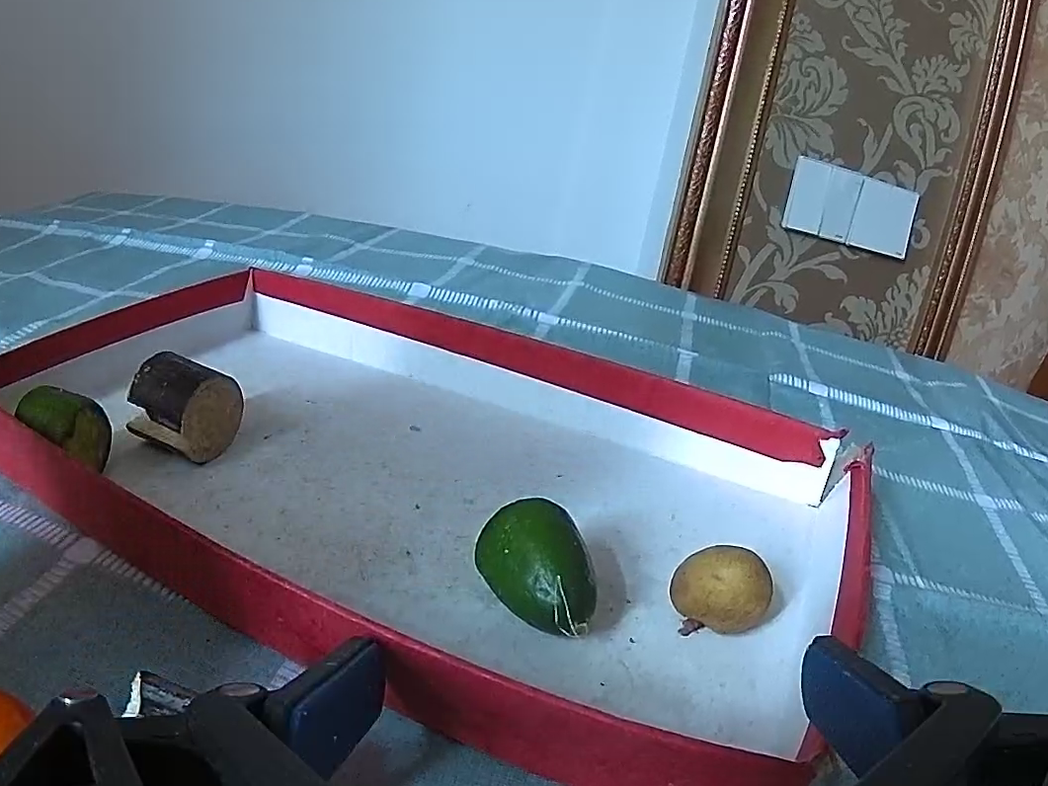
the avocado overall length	42 millimeters
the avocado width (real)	30 millimeters
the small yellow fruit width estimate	32 millimeters
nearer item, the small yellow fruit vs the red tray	the red tray
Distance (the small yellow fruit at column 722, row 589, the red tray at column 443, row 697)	90 millimeters
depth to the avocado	202 millimeters
